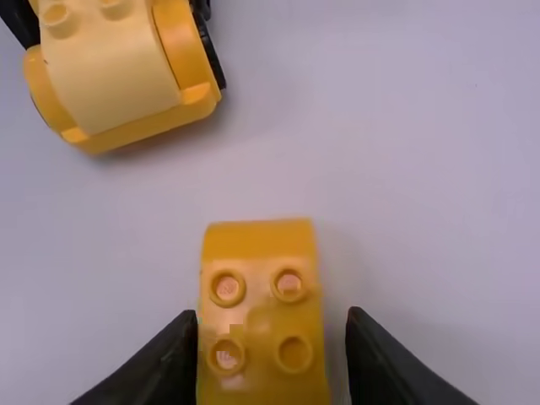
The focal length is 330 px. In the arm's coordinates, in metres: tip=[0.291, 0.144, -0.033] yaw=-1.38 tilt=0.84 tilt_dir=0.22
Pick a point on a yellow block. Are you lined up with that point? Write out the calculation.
Yellow block: pixel (259, 328)
Going straight down, the gripper lands at: (273, 327)
Gap right in the image: about -0.002 m
Gap up in the image: about -0.001 m
Image right, in the arm's axes = (cos(yaw), sin(yaw)) = (cos(-1.38), sin(-1.38)) = (0.190, -0.982)
Image up, in the arm's axes = (-sin(yaw), cos(yaw)) = (0.982, 0.190)
Move = gap right * image right + gap up * image up = -0.002 * (0.190, -0.982) + (-0.001) * (0.982, 0.190) = (-0.001, 0.002) m
New position = tip + move = (0.291, 0.144) + (-0.001, 0.002) = (0.290, 0.146) m
Length of the move = sqrt((-0.001)^2 + 0.002^2) = 0.002 m
Lined up (within 0.02 m)? 0.002 < 0.02, so yes
